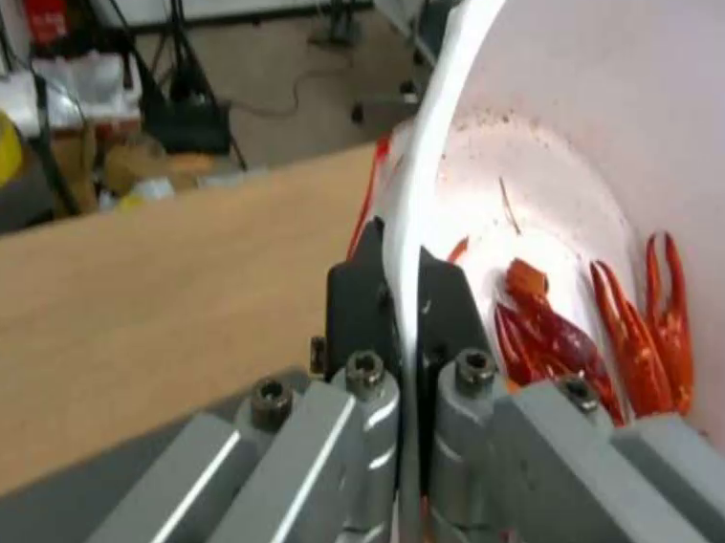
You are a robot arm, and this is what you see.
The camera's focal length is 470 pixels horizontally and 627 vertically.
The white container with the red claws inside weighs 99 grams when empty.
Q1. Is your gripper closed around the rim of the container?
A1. Yes, it's gripping the rim.

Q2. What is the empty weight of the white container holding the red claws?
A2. 99 grams

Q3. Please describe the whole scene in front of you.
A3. My gripper is pinching the rim of a white container that holds red crayfish claws and shell pieces. To the left is a light wooden tabletop. Beyond it, the floor has cables, black stands, the wheeled base of a chair and assorted clutter.

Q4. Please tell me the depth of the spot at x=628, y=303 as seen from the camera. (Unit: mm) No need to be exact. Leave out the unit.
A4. 227

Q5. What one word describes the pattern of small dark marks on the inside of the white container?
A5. Speckled

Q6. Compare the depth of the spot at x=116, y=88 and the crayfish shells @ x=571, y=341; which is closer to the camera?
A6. crayfish shells @ x=571, y=341

